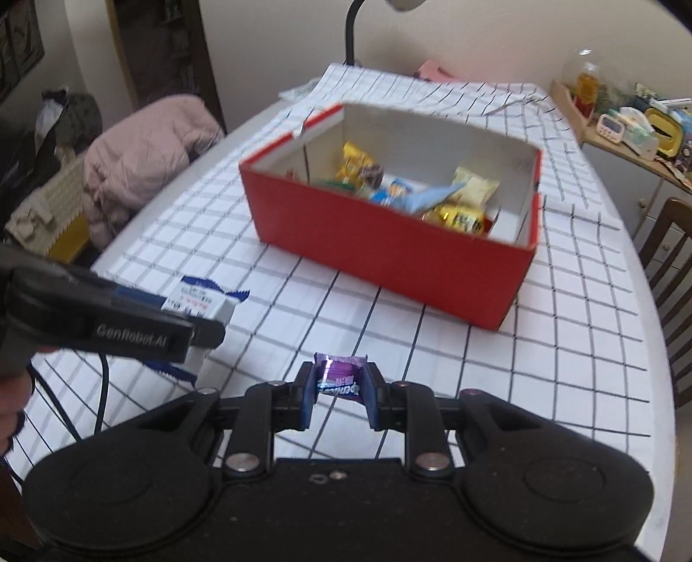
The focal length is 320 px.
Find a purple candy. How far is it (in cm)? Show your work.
Position in the image: (340, 373)
Edge pixels: (338, 396), (340, 356)
Size in pixels = sqrt((340 - 338)**2 + (396 - 356)**2) = 40 px
Physical size ~ 1.8 cm
Depth = focal length * physical size / size in pixels = 320 * 1.8 / 40 = 14.4 cm
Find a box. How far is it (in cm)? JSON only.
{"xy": [467, 276], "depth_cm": 24.4}
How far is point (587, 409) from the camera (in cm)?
21.9
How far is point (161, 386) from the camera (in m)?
0.265
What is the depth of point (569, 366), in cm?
24.9
